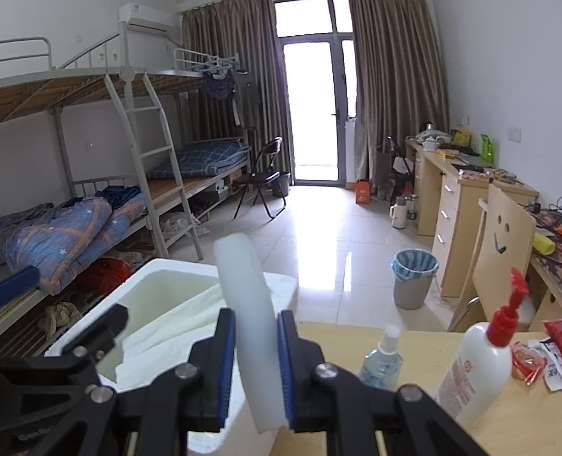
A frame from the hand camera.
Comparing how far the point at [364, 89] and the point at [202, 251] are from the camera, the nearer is the point at [202, 251].
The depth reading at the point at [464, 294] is 1.04 m.
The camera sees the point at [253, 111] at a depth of 3.17 m.
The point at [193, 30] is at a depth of 2.97 m.
